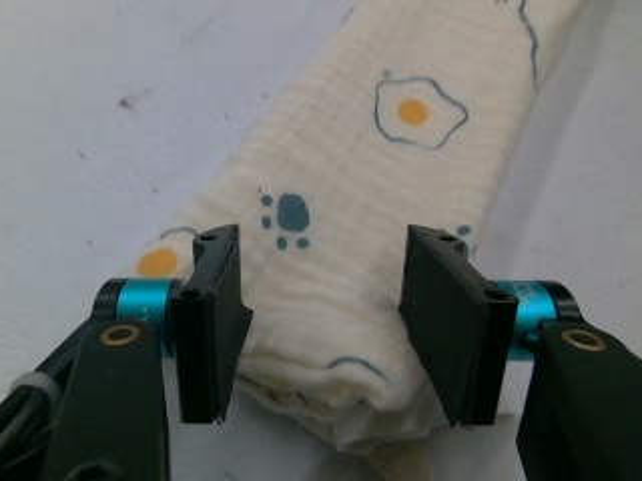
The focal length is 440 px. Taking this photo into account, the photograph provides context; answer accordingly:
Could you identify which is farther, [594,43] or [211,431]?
[594,43]

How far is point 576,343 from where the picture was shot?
0.229 feet

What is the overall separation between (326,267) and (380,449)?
4.3 cm

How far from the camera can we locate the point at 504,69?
0.527ft

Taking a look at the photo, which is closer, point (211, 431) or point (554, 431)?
point (554, 431)

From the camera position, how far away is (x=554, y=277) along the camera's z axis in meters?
0.132

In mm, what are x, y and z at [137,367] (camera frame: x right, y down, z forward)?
(-25, 18, 58)

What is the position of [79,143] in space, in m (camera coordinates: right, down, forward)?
(-0.087, -0.035, 0.148)

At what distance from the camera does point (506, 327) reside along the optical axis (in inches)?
2.77

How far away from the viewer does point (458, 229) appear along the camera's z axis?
0.394 feet

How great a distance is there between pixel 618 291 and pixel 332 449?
94 millimetres

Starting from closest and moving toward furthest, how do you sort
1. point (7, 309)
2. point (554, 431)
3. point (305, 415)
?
point (554, 431)
point (305, 415)
point (7, 309)

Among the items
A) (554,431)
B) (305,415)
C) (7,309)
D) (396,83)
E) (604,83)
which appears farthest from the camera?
(604,83)

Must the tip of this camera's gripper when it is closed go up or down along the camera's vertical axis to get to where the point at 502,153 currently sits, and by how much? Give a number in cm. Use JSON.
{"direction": "up", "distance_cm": 3.4}

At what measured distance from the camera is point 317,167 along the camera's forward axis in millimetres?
124

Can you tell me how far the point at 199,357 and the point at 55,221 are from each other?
93 millimetres

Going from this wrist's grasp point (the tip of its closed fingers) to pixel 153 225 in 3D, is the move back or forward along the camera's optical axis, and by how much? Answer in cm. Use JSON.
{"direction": "forward", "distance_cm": 1.9}

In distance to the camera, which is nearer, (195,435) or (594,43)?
(195,435)

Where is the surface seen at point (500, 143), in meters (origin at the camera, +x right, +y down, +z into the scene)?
(0.056, -0.030, 0.141)

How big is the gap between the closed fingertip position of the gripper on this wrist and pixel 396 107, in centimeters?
6.3

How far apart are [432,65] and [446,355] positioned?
112mm

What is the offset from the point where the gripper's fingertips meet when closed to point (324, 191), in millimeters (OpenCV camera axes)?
(2, -21, 6)

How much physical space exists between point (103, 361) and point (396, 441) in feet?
0.231

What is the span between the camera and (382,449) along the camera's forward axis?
3.88 inches

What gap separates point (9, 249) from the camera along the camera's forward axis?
126mm

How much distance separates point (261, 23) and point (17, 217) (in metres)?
0.124

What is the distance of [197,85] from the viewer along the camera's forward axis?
0.541ft
